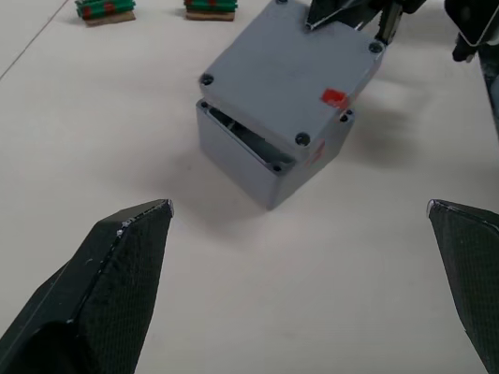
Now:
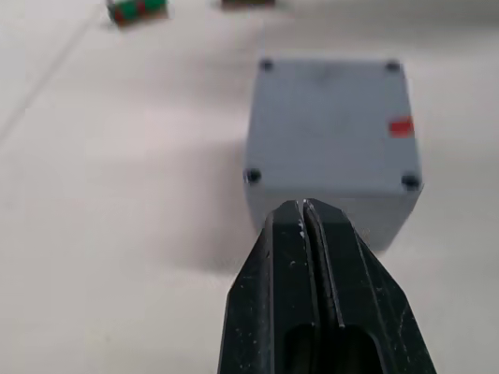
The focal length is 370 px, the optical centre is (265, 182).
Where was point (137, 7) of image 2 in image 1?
[105, 7]
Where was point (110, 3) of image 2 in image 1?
[80, 1]
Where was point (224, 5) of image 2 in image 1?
[187, 14]
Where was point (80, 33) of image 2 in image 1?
[45, 24]
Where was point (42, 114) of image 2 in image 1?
[9, 98]
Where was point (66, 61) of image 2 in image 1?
[32, 49]
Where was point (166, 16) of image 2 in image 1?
[132, 18]
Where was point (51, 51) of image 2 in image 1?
[14, 39]
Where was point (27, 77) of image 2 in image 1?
out of view
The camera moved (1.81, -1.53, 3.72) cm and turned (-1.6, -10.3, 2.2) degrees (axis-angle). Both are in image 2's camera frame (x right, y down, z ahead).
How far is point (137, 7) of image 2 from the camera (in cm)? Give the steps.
Same point in image 1: (105, 7)
Lens distortion: small
Without the rotation = (105, 7) rotated by (1.6, 10.3, -2.2) degrees = (171, 10)
Disparity in x = 171 − 137 = 34 px
Pixels from centre = 171 − 265 = -94 px
Depth = (focal length × move right − pixels from centre × move ahead) / disparity = (370 × 1.81 − (-94) × 3.72) / 34 = (669.7 − (-349.68)) / 34 = 1019.38 / 34 = 30.0 cm
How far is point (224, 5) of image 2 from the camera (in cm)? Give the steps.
Same point in image 1: (187, 14)
Lens distortion: small
Without the rotation = (187, 14) rotated by (1.6, 10.3, -2.2) degrees = (248, 7)
Disparity in x = 248 − 224 = 24 px
Pixels from centre = 248 − 265 = -17 px
Depth = (focal length × move right − pixels from centre × move ahead) / disparity = (370 × 1.81 − (-17) × 3.72) / 24 = (669.7 − (-63.24)) / 24 = 732.94 / 24 = 30.5 cm
